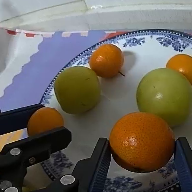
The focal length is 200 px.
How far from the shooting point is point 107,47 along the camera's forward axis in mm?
215

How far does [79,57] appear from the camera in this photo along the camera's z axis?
270 mm

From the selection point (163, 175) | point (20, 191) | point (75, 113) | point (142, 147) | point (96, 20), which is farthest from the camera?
point (96, 20)

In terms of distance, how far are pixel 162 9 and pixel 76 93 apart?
0.494 ft

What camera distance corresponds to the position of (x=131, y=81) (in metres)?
0.215

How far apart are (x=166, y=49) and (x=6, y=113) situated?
0.608 ft

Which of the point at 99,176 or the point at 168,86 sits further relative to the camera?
the point at 168,86

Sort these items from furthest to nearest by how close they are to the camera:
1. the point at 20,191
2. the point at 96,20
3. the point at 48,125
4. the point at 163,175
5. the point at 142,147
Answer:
the point at 96,20 → the point at 48,125 → the point at 163,175 → the point at 142,147 → the point at 20,191

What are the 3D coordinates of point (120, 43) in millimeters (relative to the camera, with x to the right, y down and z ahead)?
(32, -71, 258)

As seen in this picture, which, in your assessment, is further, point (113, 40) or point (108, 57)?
point (113, 40)

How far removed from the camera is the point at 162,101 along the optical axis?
0.460ft

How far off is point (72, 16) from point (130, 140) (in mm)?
273

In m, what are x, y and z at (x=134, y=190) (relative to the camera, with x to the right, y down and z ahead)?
(0.025, 0.070, 0.131)

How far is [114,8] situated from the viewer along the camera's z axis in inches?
10.57

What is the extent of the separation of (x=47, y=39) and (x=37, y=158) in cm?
29.3

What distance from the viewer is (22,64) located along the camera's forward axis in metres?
0.366

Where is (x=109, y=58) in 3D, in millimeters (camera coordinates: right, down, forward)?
(14, -41, 211)

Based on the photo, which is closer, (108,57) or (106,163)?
(106,163)

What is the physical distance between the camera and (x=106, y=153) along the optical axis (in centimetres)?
10.7

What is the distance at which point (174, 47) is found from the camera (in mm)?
214

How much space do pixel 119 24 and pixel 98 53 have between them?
9.0cm

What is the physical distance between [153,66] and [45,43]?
0.772 ft

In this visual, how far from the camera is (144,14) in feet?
0.792
